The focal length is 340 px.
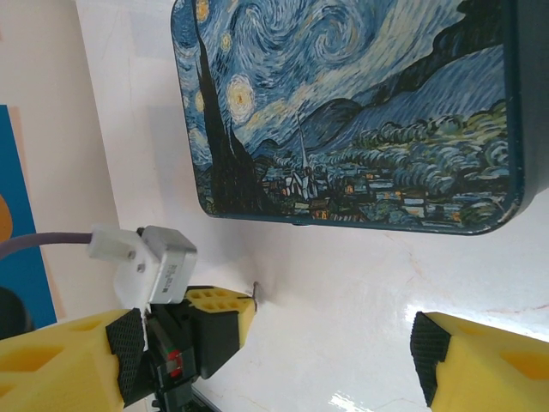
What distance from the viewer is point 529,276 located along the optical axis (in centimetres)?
14.9

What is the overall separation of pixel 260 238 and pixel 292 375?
0.13m

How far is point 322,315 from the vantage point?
0.845ft

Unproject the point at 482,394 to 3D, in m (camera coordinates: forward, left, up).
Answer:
(0.065, -0.041, -0.036)

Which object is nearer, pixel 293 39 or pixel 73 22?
pixel 293 39

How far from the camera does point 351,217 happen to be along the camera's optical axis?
126 millimetres

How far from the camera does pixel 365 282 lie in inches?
8.65

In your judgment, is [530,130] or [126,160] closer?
[530,130]

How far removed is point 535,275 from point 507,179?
9.2cm

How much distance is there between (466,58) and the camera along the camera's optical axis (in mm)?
88

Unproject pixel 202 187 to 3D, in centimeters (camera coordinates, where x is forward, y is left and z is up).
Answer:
(21.0, 4.4, 1.2)

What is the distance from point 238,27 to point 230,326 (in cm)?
20.7

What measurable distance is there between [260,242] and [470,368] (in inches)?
9.41

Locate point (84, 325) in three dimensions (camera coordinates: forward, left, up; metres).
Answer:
(0.079, 0.045, -0.028)

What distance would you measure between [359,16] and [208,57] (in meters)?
0.10

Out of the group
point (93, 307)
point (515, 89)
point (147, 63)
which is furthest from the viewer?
point (93, 307)

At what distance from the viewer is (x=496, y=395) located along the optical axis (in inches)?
2.39

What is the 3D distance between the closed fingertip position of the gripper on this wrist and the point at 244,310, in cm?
18.9

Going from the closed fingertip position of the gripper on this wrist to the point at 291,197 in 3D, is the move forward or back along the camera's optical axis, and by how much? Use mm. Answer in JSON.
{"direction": "forward", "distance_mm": 55}

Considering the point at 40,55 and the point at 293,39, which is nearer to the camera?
the point at 293,39

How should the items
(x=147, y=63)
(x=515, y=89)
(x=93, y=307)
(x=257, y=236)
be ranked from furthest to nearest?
(x=93, y=307), (x=147, y=63), (x=257, y=236), (x=515, y=89)

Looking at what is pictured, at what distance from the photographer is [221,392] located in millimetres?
426

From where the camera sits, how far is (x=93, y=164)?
0.69m

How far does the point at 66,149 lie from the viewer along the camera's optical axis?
65.5 centimetres

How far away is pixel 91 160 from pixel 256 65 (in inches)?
25.37

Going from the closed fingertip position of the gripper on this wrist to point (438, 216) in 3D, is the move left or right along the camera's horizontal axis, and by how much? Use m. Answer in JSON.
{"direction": "right", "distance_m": 0.049}

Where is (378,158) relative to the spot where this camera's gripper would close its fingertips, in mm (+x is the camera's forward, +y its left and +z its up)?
(19, -34, 50)
